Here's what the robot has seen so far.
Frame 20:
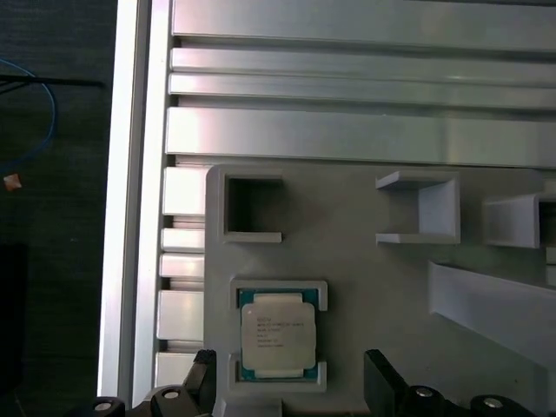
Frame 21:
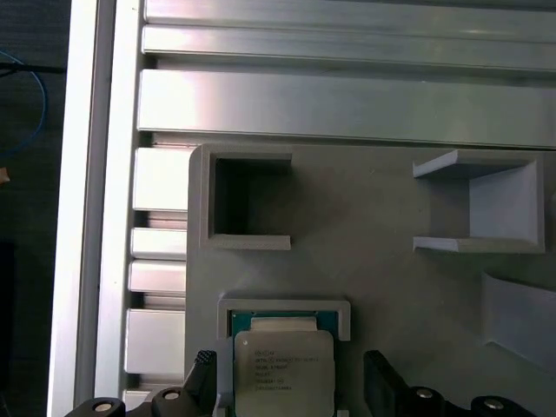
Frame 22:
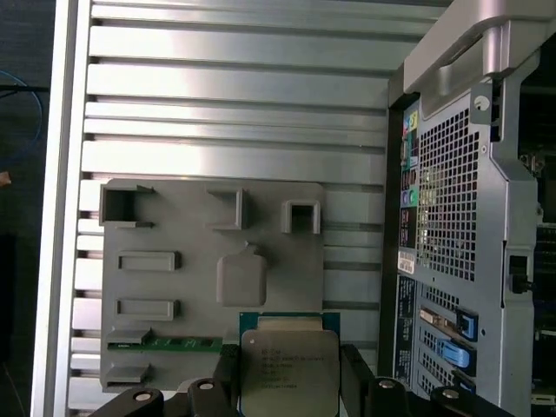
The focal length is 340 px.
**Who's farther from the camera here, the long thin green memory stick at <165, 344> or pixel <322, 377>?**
Looks like the long thin green memory stick at <165, 344>.

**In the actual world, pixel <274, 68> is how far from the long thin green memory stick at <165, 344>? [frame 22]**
approx 29.3 centimetres

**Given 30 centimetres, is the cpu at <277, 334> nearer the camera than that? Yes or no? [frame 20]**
Yes

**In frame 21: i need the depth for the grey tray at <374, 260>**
It's roughly 16.3 centimetres from the lens.

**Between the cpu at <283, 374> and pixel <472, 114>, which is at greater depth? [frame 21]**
Probably pixel <472, 114>.

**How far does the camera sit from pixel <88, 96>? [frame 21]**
16.9 centimetres, roughly.

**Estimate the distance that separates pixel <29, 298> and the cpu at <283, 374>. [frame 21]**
That's roughly 116.4 centimetres.

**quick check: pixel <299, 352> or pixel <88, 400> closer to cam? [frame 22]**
pixel <299, 352>

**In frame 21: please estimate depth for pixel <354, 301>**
16.2 centimetres from the camera.

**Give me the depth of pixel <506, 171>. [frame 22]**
Roughly 18.6 centimetres.

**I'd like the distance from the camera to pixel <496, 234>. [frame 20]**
Approximately 20.6 centimetres.

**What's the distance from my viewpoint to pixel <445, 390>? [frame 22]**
10.2 centimetres from the camera.

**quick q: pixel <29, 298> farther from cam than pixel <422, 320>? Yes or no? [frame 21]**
Yes

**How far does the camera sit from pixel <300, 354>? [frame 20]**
I'd estimate 19.7 centimetres.

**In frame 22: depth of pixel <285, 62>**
35.0 centimetres or so.

